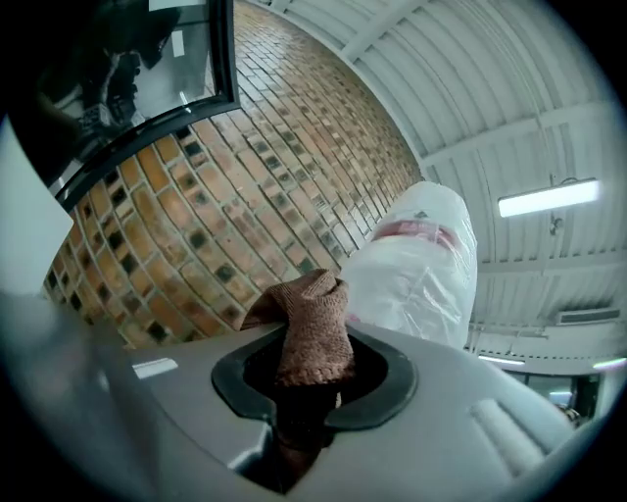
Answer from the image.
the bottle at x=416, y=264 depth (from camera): 0.176 metres.
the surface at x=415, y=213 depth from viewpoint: 0.267 metres.
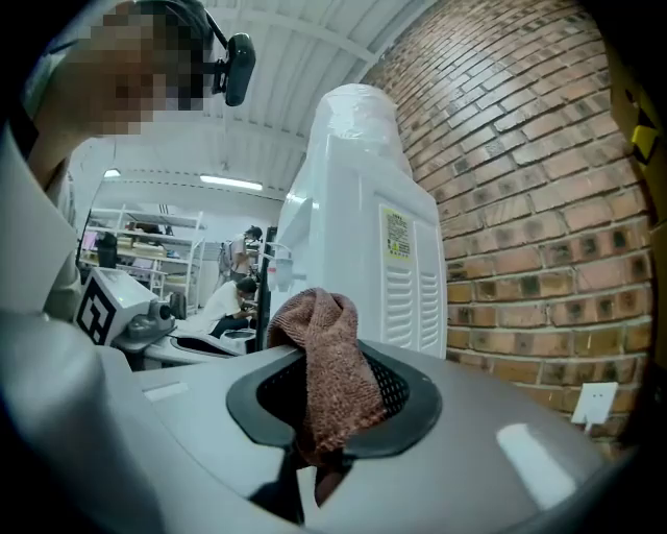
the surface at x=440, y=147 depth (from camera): 0.408 metres.
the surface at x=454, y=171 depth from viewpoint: 0.372 metres.
